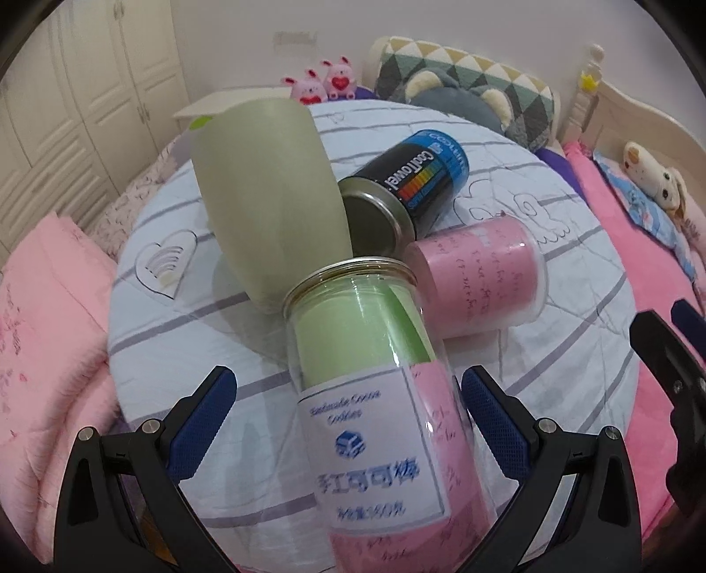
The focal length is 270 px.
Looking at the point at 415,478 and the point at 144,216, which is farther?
the point at 144,216

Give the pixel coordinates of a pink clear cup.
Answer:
(481, 278)

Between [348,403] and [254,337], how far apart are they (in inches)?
3.53

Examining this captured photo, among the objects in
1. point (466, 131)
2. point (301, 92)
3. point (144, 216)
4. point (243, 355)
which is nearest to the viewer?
point (243, 355)

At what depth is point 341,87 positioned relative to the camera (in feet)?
2.233

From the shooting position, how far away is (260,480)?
0.348 ft

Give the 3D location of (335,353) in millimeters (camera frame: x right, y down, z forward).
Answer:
(-4, 21, 88)

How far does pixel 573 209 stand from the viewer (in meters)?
0.236

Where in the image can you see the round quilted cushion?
(552, 344)

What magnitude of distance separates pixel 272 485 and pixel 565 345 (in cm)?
20.5

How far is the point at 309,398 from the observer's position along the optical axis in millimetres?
85

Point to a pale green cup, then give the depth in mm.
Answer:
(269, 194), 114 mm

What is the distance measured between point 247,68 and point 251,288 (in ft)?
5.267

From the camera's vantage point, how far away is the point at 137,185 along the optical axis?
943 mm

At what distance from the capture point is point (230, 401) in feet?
0.330

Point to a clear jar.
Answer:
(375, 379)

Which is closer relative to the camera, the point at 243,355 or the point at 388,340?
the point at 388,340

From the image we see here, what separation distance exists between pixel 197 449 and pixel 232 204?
10.4cm

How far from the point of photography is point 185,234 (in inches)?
7.57

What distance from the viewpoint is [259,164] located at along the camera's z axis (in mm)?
110

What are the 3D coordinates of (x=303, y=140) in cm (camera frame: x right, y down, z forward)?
(-2.2, -7.4, 12.0)
